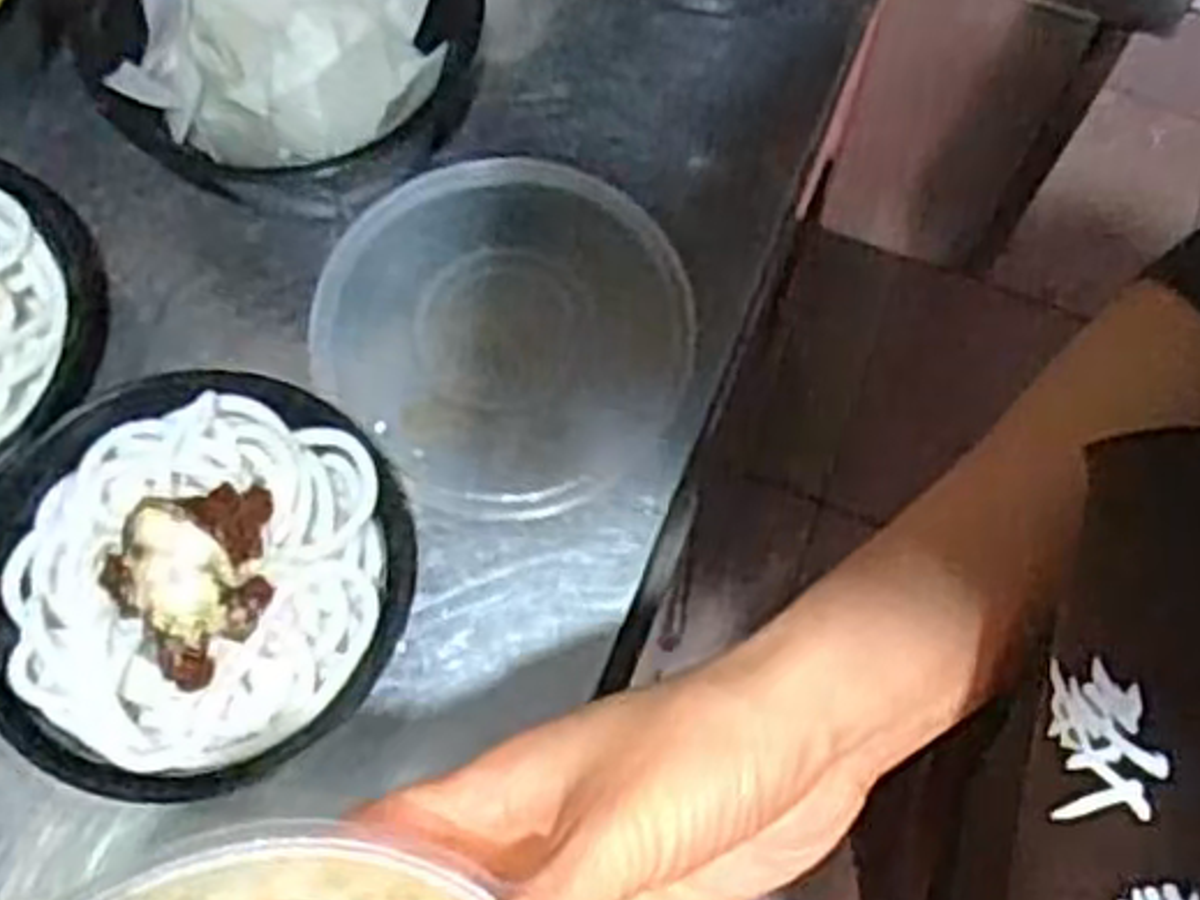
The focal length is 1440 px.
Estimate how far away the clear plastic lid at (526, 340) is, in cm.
66.8
